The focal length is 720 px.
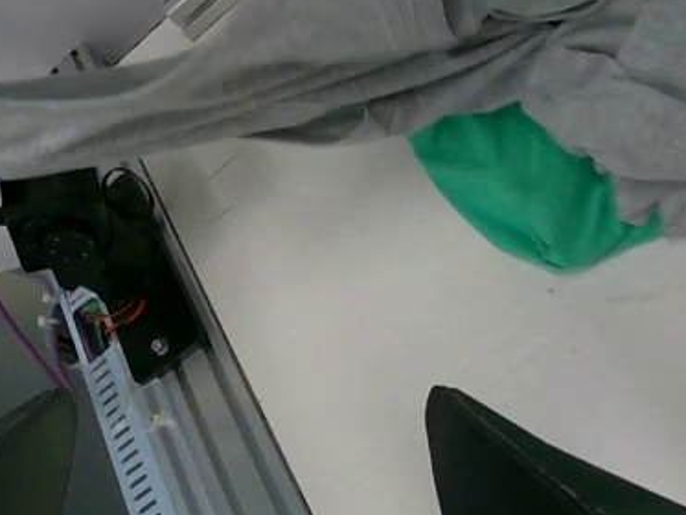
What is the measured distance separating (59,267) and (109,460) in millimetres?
160

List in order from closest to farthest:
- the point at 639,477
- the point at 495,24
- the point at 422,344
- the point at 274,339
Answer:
the point at 639,477 < the point at 495,24 < the point at 422,344 < the point at 274,339

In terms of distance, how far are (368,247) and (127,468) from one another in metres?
0.247

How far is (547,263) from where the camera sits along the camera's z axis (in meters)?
0.446

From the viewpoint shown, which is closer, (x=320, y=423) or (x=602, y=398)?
(x=602, y=398)

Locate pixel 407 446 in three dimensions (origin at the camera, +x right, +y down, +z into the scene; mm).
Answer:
(40, 118, 446)

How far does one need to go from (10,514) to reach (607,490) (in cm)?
8.7

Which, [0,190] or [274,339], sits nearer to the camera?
[0,190]

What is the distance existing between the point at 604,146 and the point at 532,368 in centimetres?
13.1

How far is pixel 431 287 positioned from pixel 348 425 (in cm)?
10.6

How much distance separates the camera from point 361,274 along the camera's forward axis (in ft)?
1.673

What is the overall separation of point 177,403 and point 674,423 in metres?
0.329

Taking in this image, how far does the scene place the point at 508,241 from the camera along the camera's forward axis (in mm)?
463

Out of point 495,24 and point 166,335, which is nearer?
point 495,24

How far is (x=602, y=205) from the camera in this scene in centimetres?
43.2

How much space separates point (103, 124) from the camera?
329 mm

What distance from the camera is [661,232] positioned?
1.423ft

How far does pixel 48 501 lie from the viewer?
124 mm

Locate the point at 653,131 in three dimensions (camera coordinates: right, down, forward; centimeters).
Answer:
(15.9, -6.4, 39.9)

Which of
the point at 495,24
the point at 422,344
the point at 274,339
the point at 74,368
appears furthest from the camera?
the point at 74,368

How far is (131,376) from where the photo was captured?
555 mm

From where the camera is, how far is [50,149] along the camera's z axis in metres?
0.327

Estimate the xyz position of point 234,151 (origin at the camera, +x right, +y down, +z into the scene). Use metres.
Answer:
(-0.092, -0.088, 0.609)
